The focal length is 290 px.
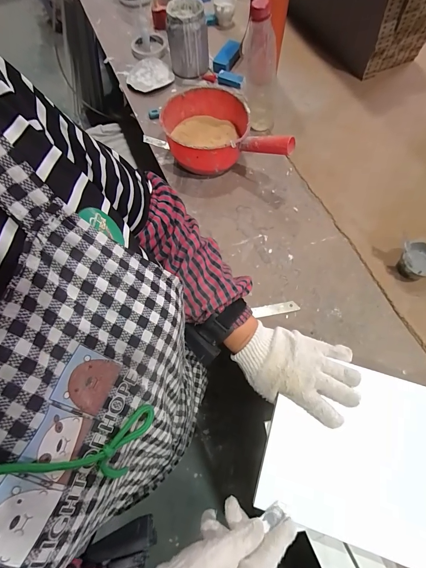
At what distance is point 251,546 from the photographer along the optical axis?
0.305 metres

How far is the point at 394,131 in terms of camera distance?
2.064 feet

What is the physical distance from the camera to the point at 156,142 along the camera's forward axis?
632 mm

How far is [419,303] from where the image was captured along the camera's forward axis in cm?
47.9

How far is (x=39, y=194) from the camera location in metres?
0.177

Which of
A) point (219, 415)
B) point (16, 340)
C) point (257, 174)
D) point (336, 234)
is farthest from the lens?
point (219, 415)

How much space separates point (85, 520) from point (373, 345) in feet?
1.436

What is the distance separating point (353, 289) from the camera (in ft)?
1.606

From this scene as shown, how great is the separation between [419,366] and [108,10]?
1213 mm

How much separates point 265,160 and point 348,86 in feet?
1.049

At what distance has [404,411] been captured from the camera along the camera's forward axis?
37.9 centimetres

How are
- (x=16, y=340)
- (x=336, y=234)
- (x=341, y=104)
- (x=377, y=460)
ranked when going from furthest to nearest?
(x=341, y=104)
(x=336, y=234)
(x=377, y=460)
(x=16, y=340)

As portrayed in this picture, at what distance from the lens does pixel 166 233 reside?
347 millimetres

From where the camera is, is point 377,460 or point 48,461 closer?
point 48,461

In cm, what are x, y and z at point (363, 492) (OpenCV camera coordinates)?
(18.6, 25.7, 35.3)

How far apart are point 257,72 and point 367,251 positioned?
395mm

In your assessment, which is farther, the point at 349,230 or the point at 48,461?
the point at 349,230

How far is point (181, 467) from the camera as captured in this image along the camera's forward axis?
1120 millimetres

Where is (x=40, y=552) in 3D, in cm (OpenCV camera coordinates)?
(-9.7, 15.1, 16.0)

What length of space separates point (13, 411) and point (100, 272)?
0.094 m

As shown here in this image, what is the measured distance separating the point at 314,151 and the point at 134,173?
469mm

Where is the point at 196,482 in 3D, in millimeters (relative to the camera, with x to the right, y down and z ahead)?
(-61, 753, 1088)

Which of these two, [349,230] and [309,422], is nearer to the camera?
[309,422]
